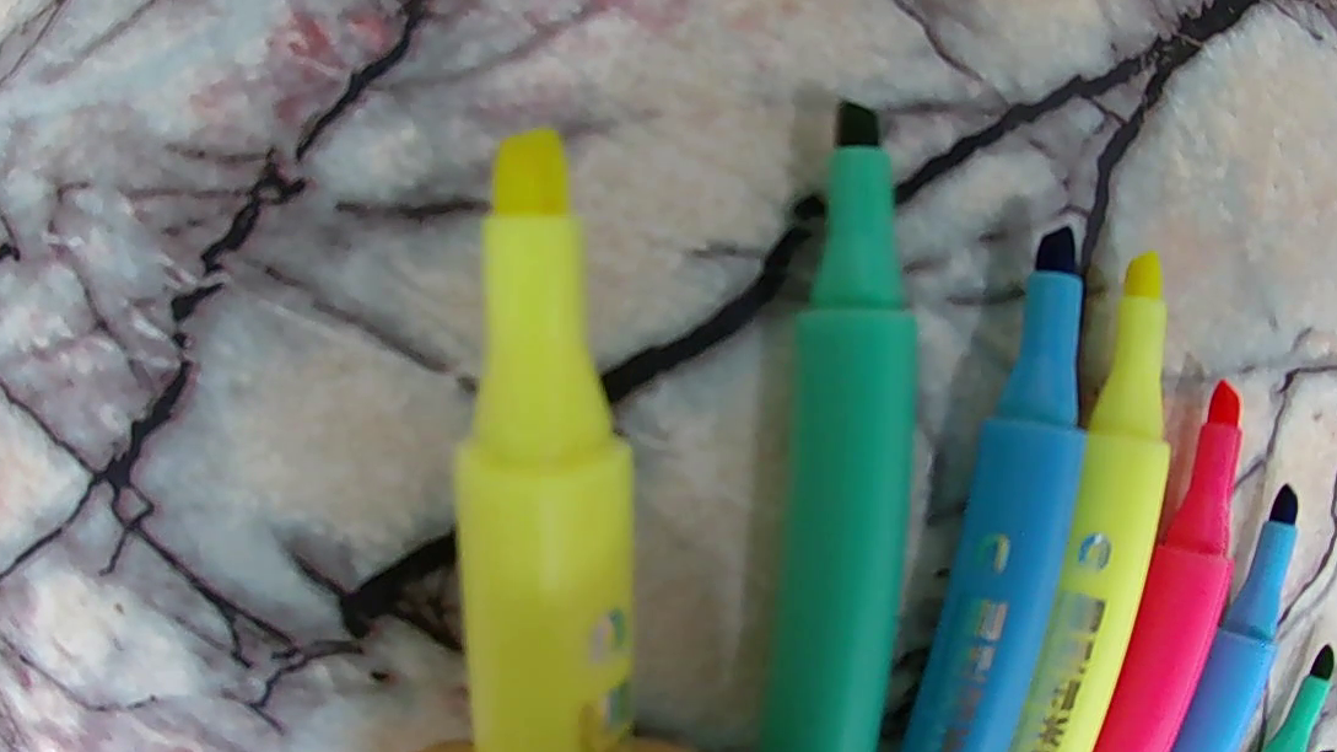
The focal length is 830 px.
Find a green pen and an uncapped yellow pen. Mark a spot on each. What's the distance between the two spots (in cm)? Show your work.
Green pen: pixel (847, 426), depth ≈ 8.5 cm
Uncapped yellow pen: pixel (539, 454), depth ≈ 6.7 cm
Difference across the image ≈ 3.3 cm
Depth difference = 8.5 - 6.7 = 1.8 cm
Distance = sqrt(difference across the image^2 + depth difference^2) = sqrt(3.3^2 + 1.8^2) = 3.8 cm
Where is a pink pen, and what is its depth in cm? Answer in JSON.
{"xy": [1182, 586], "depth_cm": 8.5}
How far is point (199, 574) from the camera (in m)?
0.10
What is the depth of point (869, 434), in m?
0.09
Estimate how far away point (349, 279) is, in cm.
10.0
